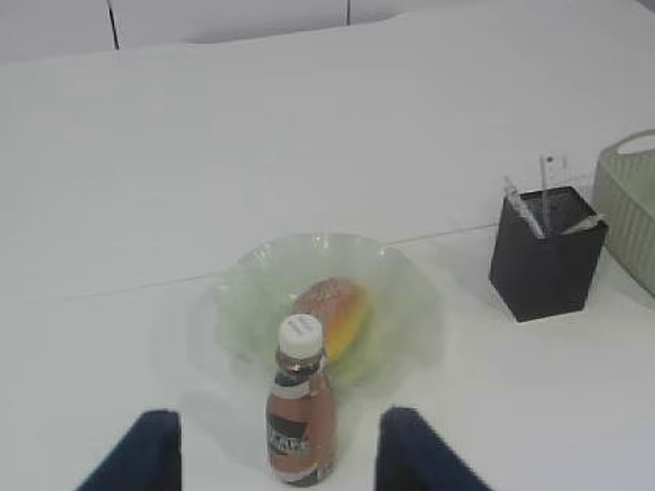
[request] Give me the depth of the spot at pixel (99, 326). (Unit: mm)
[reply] About 787 mm.
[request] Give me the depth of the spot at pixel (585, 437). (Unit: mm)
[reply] About 687 mm.
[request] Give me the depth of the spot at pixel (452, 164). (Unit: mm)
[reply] About 1018 mm.
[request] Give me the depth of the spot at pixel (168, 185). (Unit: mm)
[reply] About 983 mm.
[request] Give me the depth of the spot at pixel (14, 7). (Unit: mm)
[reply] About 1178 mm.
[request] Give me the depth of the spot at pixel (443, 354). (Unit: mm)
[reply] About 760 mm.
